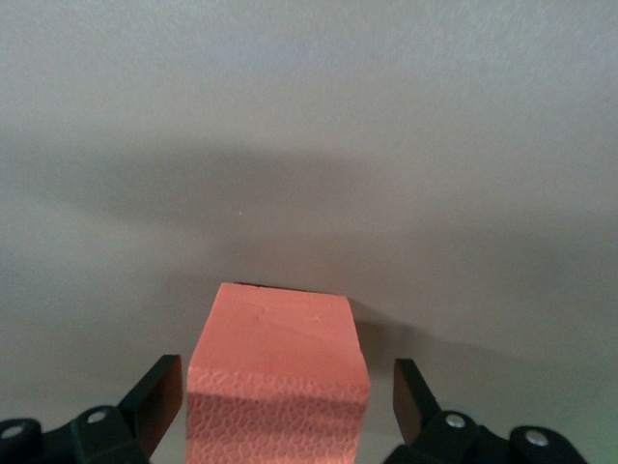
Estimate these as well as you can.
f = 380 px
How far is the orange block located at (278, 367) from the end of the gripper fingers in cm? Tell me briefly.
Around 4.5 cm to the orange block located at (278, 367).
